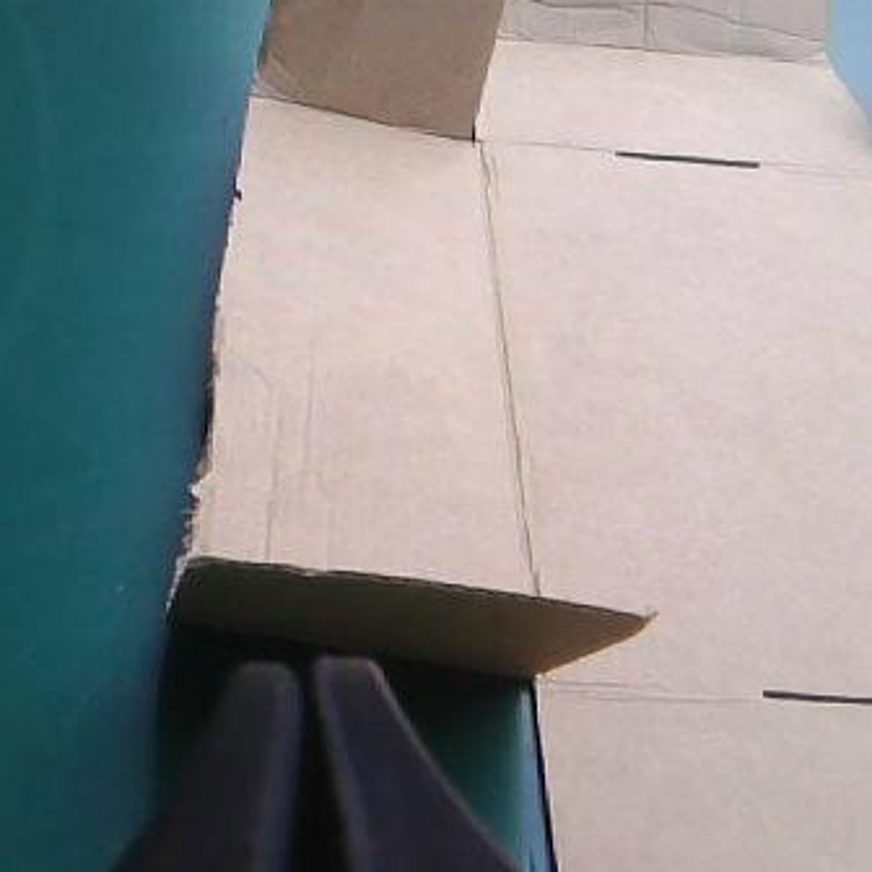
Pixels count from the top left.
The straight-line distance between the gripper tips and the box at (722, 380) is 14 inches.
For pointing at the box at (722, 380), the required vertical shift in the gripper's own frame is down.
